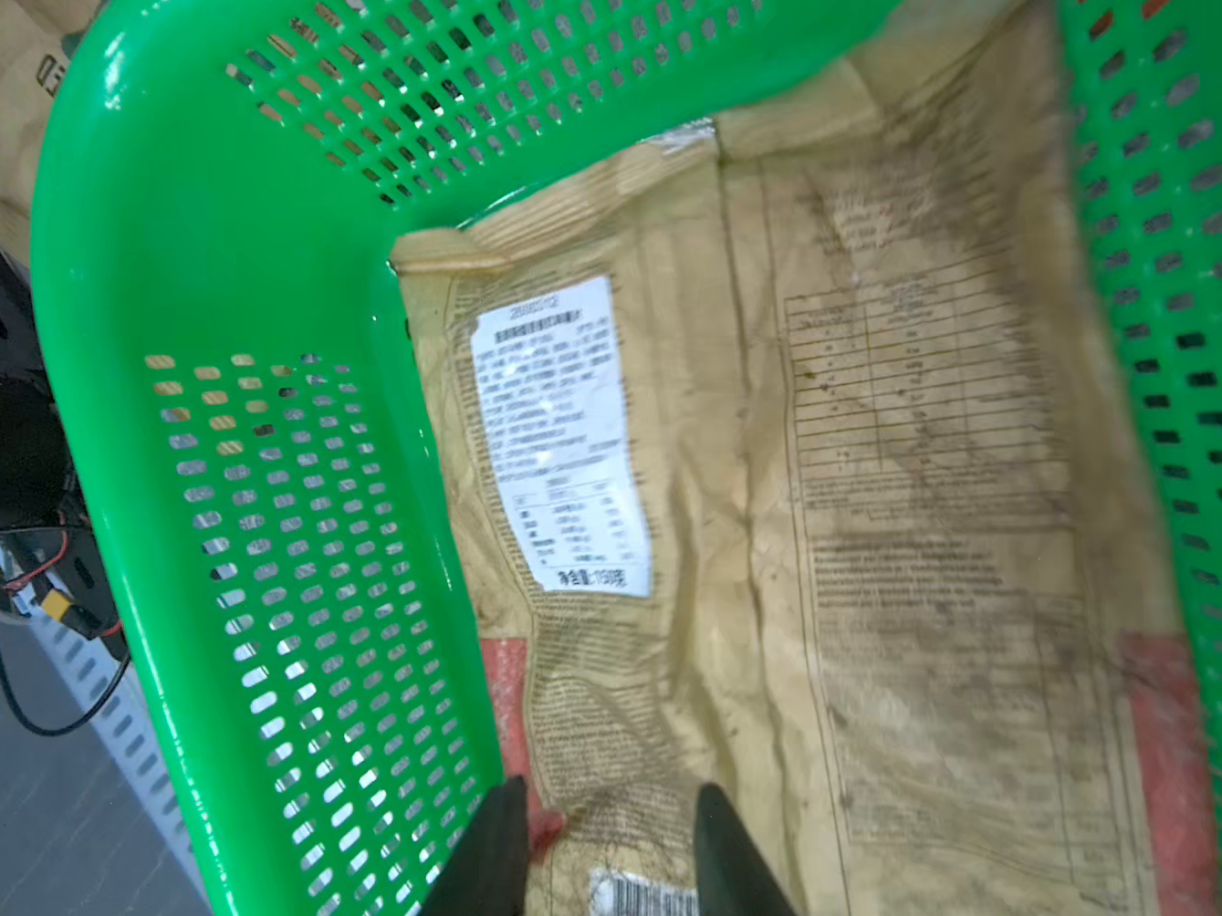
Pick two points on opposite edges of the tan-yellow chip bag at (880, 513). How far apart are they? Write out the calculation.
Real size ≈ 19.0 cm
Opposite edges: (466, 582), (1143, 470)
Size in pixels = √((1143 − 466)² + (582 − 470)²) = 686 px
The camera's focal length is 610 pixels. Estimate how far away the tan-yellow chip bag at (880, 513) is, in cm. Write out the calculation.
Distance from the camera = focal length × real size / size in pixels = 610 × 19.0 / 686 = 16.9 cm
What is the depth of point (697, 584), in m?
0.180
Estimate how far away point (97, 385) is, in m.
0.155
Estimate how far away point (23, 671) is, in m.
0.328
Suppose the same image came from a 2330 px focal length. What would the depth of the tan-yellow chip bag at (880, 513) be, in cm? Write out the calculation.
Distance from the camera = focal length × real size / size in pixels = 2330 × 19.0 / 686 = 64.5 cm
